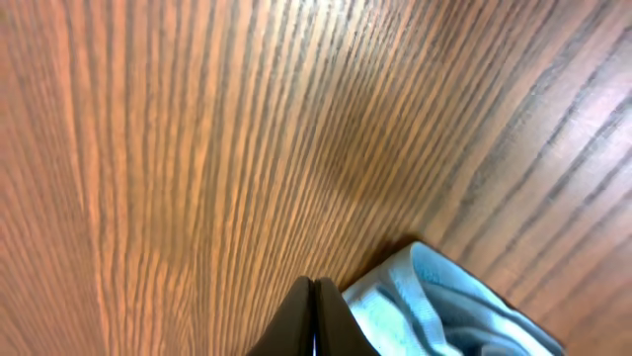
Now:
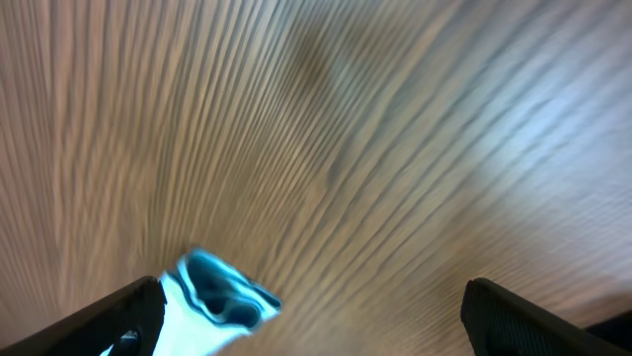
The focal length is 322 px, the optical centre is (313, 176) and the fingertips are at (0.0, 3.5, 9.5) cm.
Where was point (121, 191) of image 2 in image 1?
[162, 300]
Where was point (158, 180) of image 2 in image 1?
[198, 287]
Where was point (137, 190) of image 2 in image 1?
[178, 298]
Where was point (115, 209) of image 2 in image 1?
[157, 317]
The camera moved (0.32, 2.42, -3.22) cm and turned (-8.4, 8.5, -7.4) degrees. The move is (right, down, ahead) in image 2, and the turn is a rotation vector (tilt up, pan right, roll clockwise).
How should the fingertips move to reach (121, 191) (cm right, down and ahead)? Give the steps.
Match in image 1: (162, 300)
Lens distortion: small
Corrected for the turn = (162, 300) rotated by (8.4, -8.5, 7.4) degrees = (94, 233)
Disparity in y = 233 - 191 = 42 px
Pixels from centre = 233 - 176 = 57 px
Depth = (focal length · move down - pixels from centre · move ahead) / disparity = (322 · 2.42 - 57 · (-3.22)) / 42 = (779.24 - (-183.54)) / 42 = 962.78 / 42 = 22.9 cm
Right of the camera = (x - centre x) · depth / focal length = (121 - 313) · 22.9 / 322 = -13.7 cm
Down from the camera = (y - centre y) · depth / focal length = (191 - 176) · 22.9 / 322 = 1.1 cm
Offset = (right, down, depth) - fingertips = (-13.7, 1.1, 22.9) - (0.0, 3.5, 9.5) = (-13.7, -2.4, 13.4) cm
Between the fingers? no
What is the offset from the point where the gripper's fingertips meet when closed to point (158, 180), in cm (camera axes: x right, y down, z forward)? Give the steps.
Match in image 1: (198, 287)
Lens distortion: small
Corrected for the turn = (198, 287) rotated by (8.4, -8.5, 7.4) degrees = (135, 223)
Disparity in y = 223 - 180 = 43 px
Pixels from centre = 223 - 176 = 47 px
Depth = (focal length · move down - pixels from centre · move ahead) / disparity = (322 · 2.42 - 47 · (-3.22)) / 43 = (779.24 - (-151.34)) / 43 = 930.58 / 43 = 21.6 cm
Right of the camera = (x - centre x) · depth / focal length = (158 - 313) · 21.6 / 322 = -10.4 cm
Down from the camera = (y - centre y) · depth / focal length = (180 - 176) · 21.6 / 322 = 0.3 cm
Offset = (right, down, depth) - fingertips = (-10.4, 0.3, 21.6) - (0.0, 3.5, 9.5) = (-10.4, -3.2, 12.1) cm
Between the fingers? no
